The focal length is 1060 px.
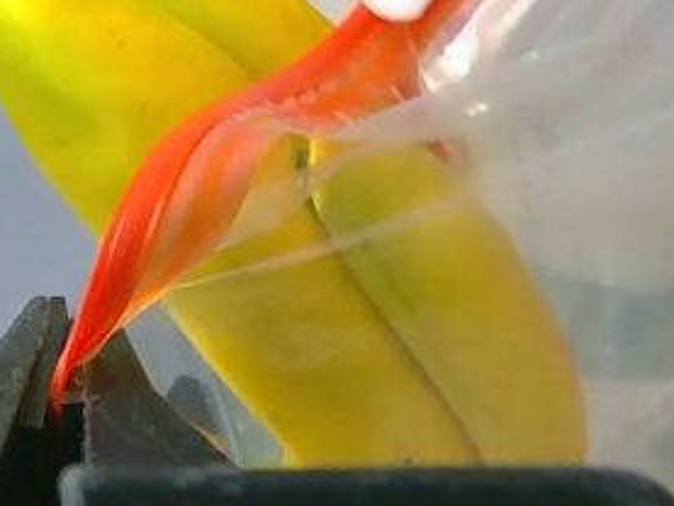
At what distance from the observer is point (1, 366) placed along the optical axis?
0.353 feet

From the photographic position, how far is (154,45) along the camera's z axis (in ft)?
0.491

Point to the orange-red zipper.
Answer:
[205, 186]

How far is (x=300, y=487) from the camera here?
3.4 centimetres

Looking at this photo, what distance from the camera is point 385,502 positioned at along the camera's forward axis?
1.34 inches
